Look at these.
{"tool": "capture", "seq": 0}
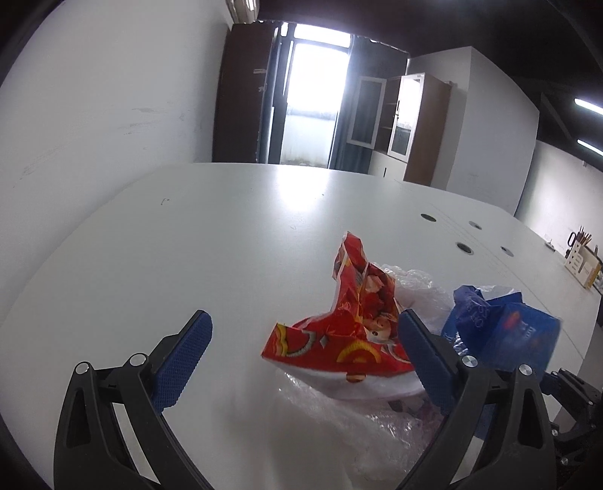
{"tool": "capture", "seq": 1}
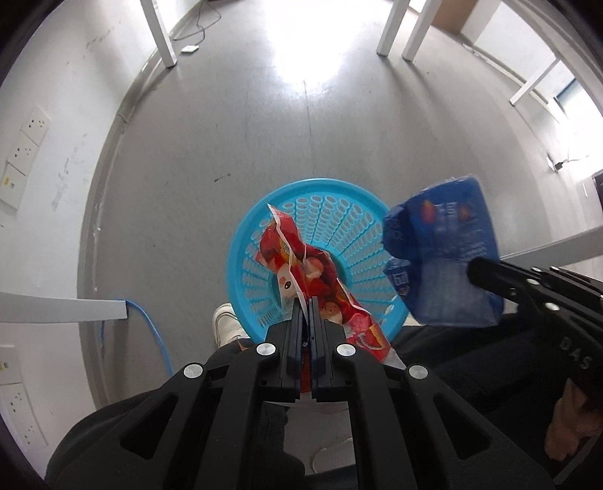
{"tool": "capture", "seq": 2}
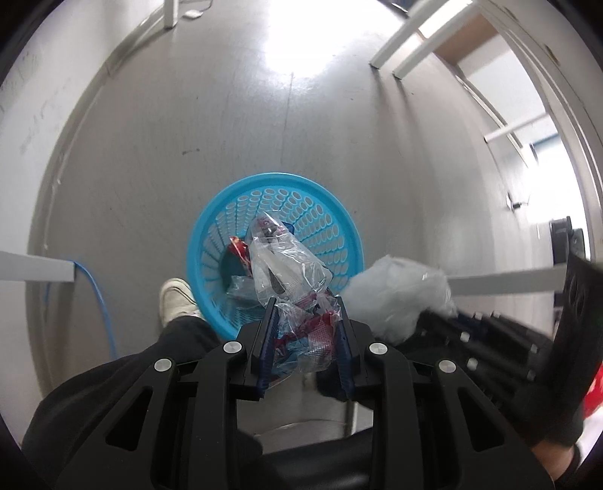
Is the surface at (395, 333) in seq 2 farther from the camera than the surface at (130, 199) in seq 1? no
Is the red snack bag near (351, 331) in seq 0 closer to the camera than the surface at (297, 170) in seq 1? yes
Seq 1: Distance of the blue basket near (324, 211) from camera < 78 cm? yes
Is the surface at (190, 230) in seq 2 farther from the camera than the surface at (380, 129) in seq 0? no
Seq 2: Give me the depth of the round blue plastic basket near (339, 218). about 36.6 cm
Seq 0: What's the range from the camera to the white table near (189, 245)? about 38.4 cm
